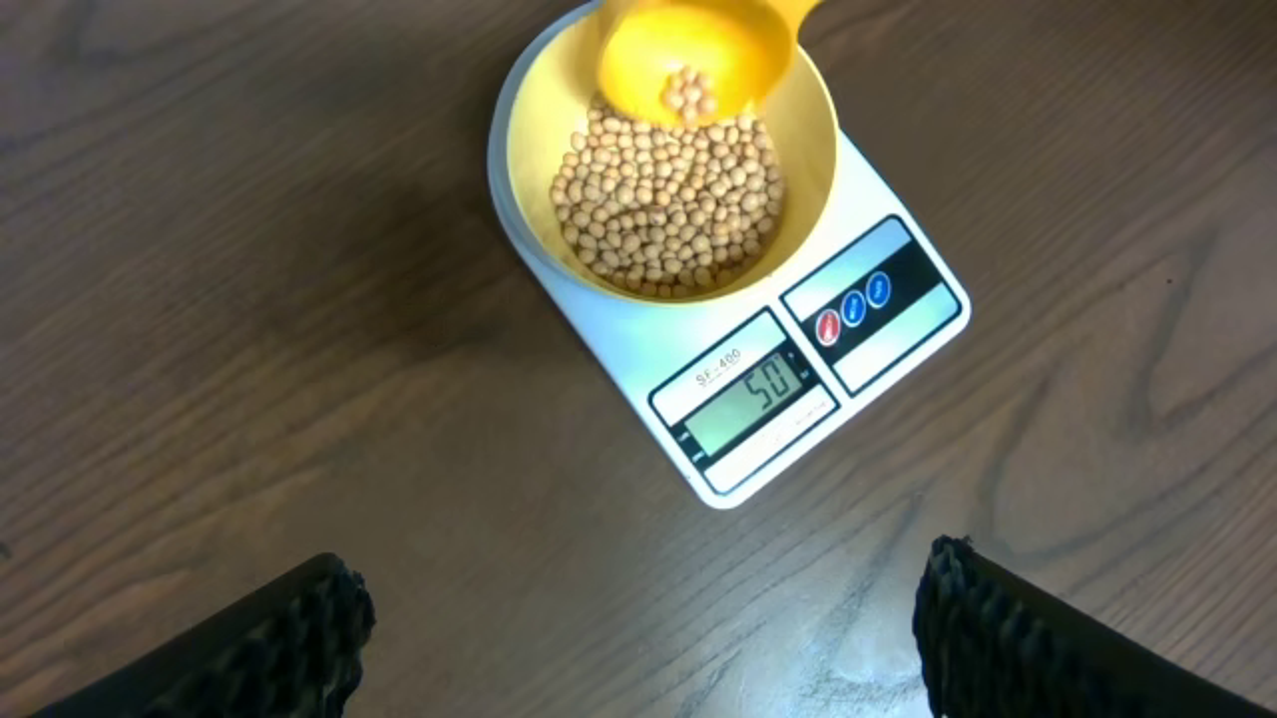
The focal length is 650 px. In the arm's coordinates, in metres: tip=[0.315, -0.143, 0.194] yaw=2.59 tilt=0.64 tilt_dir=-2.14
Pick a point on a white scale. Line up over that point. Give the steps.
White scale: pixel (747, 369)
Spot straight below the gripper: (636, 515)
Gap right in the picture ≈ 0.047 m
Gap up in the picture ≈ 0.063 m
Picture right, in the arm's axes = (cos(yaw), sin(yaw)) = (cos(2.59), sin(2.59)) = (-0.852, 0.524)
Picture up, in the arm's axes = (-sin(yaw), cos(yaw)) = (-0.524, -0.852)
Move = gap right × picture right + gap up × picture up = 0.047 × (-0.852, 0.524) + 0.063 × (-0.524, -0.852) = (-0.073, -0.029) m
New position = tip + move = (0.315, -0.143) + (-0.073, -0.029) = (0.242, -0.172) m
Distance to move = √((-0.073)² + (-0.029)²) = 0.079 m
Already lined up (within 0.02 m)? 0.079 ≥ 0.02, so no
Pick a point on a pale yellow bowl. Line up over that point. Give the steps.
Pale yellow bowl: pixel (555, 88)
Spot straight below the gripper: (636, 515)
Gap right in the picture ≈ -0.033 m
Gap up in the picture ≈ 0.164 m
Picture right, in the arm's axes = (cos(yaw), sin(yaw)) = (cos(2.59), sin(2.59)) = (-0.852, 0.524)
Picture up, in the arm's axes = (-sin(yaw), cos(yaw)) = (-0.524, -0.852)
Move = gap right × picture right + gap up × picture up = -0.033 × (-0.852, 0.524) + 0.164 × (-0.524, -0.852) = (-0.058, -0.157) m
New position = tip + move = (0.315, -0.143) + (-0.058, -0.157) = (0.257, -0.300) m
Distance to move = √((-0.058)² + (-0.157)²) = 0.167 m
Already lined up (within 0.02 m)? 0.167 ≥ 0.02, so no
